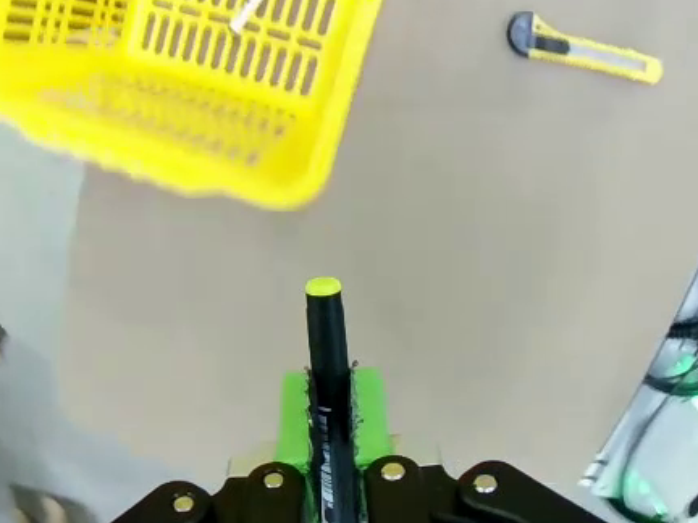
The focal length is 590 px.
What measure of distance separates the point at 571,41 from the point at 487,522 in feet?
1.471

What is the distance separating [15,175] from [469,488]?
5.580 feet

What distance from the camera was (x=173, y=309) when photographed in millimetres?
565

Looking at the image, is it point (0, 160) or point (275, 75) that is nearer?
point (275, 75)

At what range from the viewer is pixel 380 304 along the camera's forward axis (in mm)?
542

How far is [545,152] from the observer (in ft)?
1.593

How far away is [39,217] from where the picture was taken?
149.7 cm

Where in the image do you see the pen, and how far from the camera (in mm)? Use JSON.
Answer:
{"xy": [325, 328], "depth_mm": 138}

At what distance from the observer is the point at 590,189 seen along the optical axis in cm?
49.2

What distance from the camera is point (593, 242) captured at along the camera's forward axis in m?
0.506

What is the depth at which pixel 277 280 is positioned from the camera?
54.4cm

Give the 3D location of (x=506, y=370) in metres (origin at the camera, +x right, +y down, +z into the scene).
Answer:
(0.154, 0.107, 0.552)

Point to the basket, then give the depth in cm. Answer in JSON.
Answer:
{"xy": [186, 16], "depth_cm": 46.7}

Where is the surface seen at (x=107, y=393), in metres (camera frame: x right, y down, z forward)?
(-0.268, 0.151, 0.608)

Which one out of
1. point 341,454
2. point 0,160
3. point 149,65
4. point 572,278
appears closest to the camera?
point 341,454

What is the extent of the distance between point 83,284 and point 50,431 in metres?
1.481

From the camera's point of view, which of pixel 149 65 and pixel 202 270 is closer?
pixel 149 65

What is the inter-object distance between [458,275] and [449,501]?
434 millimetres

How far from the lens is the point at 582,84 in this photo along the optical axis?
464 mm
